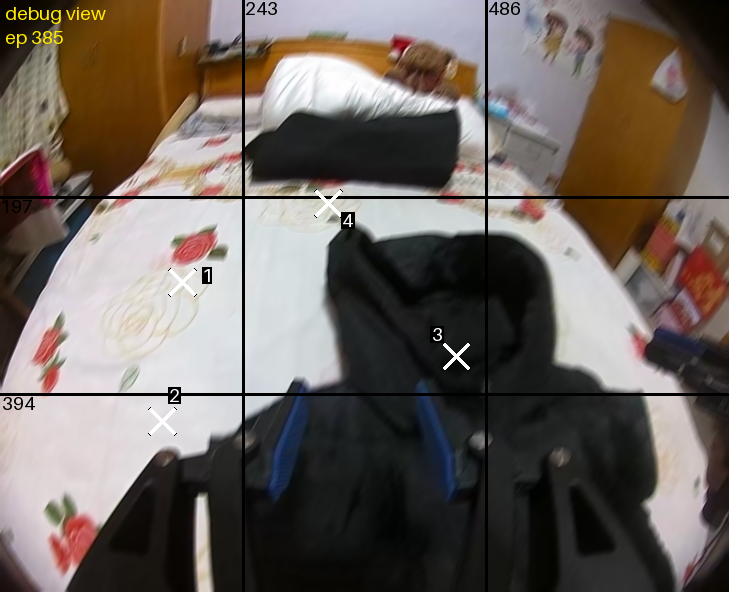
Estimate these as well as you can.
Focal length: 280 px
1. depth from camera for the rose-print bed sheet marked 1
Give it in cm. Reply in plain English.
Depth: 35.9 centimetres.
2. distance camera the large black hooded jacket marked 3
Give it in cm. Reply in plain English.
Close to 27.7 centimetres.
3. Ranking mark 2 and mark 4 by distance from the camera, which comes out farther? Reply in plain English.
My answer is mark 4.
